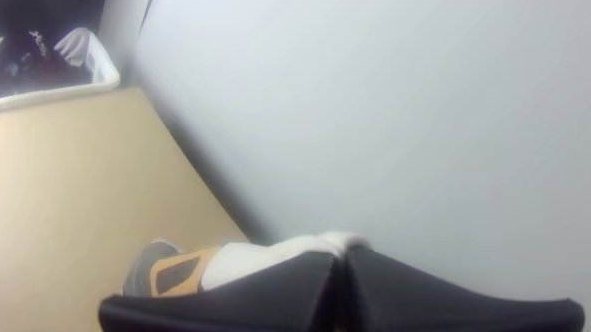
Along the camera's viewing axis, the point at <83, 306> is 40cm out.
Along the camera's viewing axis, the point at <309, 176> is 67cm out.
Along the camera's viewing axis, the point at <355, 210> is 61cm out.
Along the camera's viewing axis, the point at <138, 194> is 60cm out.
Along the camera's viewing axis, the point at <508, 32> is 38cm out.
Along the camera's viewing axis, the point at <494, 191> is 44cm out.
